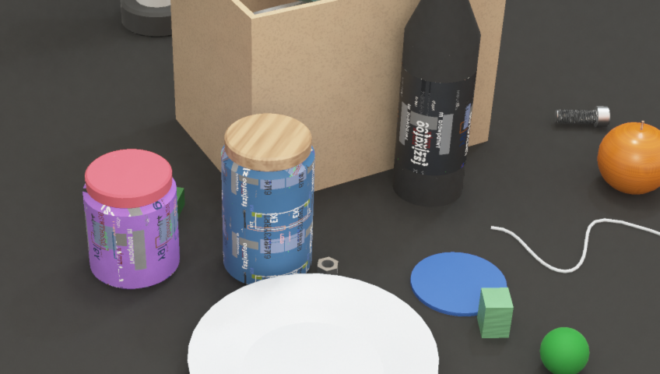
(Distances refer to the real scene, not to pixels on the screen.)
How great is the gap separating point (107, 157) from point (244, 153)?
14.4cm

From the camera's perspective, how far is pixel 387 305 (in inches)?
43.57

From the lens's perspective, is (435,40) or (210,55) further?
(210,55)

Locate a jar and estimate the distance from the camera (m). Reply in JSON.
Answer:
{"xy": [267, 197], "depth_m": 1.085}

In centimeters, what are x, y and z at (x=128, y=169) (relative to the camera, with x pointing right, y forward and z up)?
(-18.6, 111.4, 1.6)

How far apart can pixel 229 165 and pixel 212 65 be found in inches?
7.73

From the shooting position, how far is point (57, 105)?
1.413 metres

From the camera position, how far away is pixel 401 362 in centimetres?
105.9

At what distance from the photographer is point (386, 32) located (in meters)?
1.222

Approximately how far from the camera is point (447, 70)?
1178mm

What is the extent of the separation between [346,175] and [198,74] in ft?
0.631

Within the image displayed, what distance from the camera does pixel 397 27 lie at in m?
1.226

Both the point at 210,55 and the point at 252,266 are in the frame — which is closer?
the point at 252,266

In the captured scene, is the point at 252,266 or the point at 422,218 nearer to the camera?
the point at 252,266

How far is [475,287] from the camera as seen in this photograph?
115.7 centimetres

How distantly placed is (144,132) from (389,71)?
11.97 inches

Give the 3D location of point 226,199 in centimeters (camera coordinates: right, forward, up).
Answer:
(-9.5, 111.1, -1.1)

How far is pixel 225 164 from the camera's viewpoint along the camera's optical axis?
109.2 centimetres
